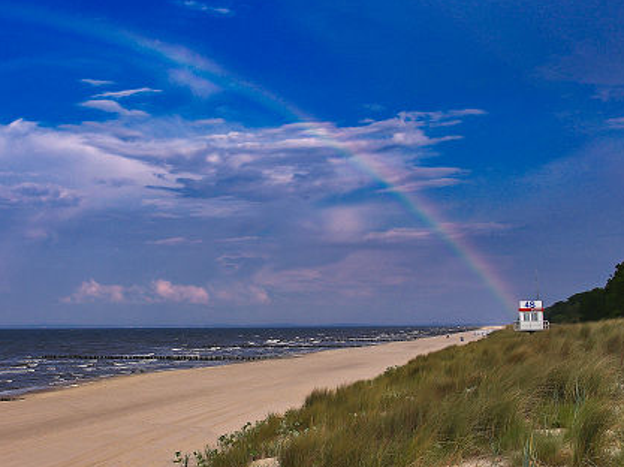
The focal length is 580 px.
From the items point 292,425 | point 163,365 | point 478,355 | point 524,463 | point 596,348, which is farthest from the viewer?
point 163,365

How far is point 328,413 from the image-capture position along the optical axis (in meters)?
11.9

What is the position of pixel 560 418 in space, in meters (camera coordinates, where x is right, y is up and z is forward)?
(3.30, -2.48, 8.06)

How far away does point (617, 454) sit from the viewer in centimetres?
628

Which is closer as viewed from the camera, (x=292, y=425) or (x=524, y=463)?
(x=524, y=463)

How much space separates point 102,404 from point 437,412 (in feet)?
55.1

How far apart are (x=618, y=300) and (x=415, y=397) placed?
50.7m

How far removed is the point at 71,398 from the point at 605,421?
854 inches

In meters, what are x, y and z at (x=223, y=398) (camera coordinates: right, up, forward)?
(-3.49, -6.51, 22.62)

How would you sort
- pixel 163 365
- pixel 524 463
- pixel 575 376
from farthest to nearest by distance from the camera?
pixel 163 365
pixel 575 376
pixel 524 463

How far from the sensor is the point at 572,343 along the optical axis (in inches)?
732

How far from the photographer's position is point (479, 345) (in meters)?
34.4

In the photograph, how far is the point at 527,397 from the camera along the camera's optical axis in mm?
8977

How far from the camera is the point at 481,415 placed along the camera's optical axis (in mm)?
7939

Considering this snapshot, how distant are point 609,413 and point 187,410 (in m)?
14.9

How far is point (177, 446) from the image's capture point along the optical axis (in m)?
13.2

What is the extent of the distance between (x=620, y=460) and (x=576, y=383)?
3.53 metres

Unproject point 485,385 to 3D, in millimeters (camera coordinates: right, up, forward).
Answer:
(2907, -2573, 10067)

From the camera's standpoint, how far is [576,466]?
602cm

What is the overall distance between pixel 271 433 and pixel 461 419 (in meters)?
4.77

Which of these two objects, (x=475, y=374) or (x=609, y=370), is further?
(x=475, y=374)

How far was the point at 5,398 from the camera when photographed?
2506 centimetres

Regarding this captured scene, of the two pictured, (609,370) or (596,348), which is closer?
(609,370)
